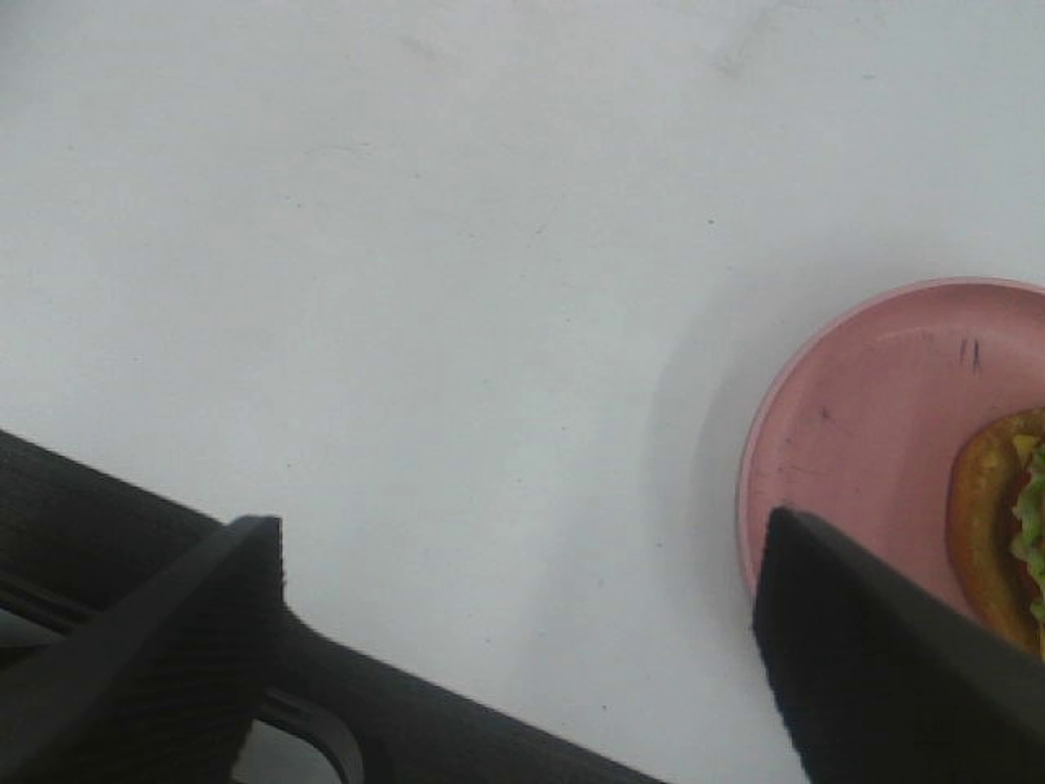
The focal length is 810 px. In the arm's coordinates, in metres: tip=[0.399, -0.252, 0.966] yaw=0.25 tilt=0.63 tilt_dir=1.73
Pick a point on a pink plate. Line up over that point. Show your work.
Pink plate: pixel (849, 425)
Where the gripper would land: (474, 575)
Offset right in the image ≈ 0.158 m
Offset up in the image ≈ 0.062 m
Image right, in the arm's axes = (cos(yaw), sin(yaw)) = (cos(0.25), sin(0.25)) = (0.969, 0.247)
Image up, in the arm's axes = (-sin(yaw), cos(yaw)) = (-0.247, 0.969)
Move = offset right × image right + offset up × image up = 0.158 × (0.969, 0.247) + 0.062 × (-0.247, 0.969) = (0.138, 0.099) m
New position = tip + move = (0.399, -0.252) + (0.138, 0.099) = (0.537, -0.153) m
Distance to move = √(0.138² + 0.099²) = 0.170 m
Lined up to begin with (within 0.02 m)? 0.170 ≥ 0.02, so no
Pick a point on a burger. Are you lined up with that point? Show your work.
Burger: pixel (998, 525)
Where the gripper would land: (474, 575)
Offset right in the image ≈ 0.199 m
Offset up in the image ≈ 0.019 m
Image right, in the arm's axes = (cos(yaw), sin(yaw)) = (cos(0.25), sin(0.25)) = (0.969, 0.247)
Image up, in the arm's axes = (-sin(yaw), cos(yaw)) = (-0.247, 0.969)
Move = offset right × image right + offset up × image up = 0.199 × (0.969, 0.247) + 0.019 × (-0.247, 0.969) = (0.188, 0.068) m
New position = tip + move = (0.399, -0.252) + (0.188, 0.068) = (0.587, -0.184) m
Distance to move = √(0.188² + 0.068²) = 0.200 m
Lined up (within 0.02 m)? 0.200 ≥ 0.02, so no
